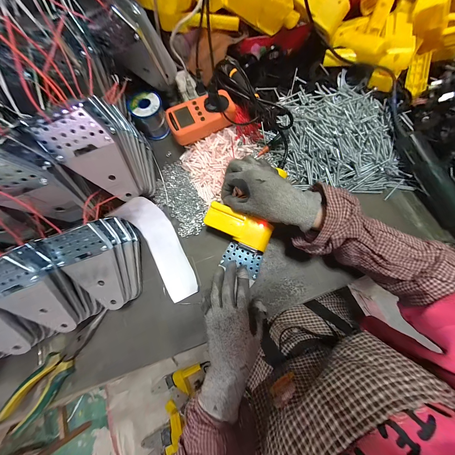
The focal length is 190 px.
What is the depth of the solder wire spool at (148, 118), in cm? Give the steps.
Opposite edges: (142, 91), (157, 140)
Physical size ≈ 10.8 cm
Size in pixels = √((157 - 142)² + (140 - 91)²) = 51 px
Distance = focal length × physical size / size in pixels = 190 × 10.8 / 51 = 40.2 cm
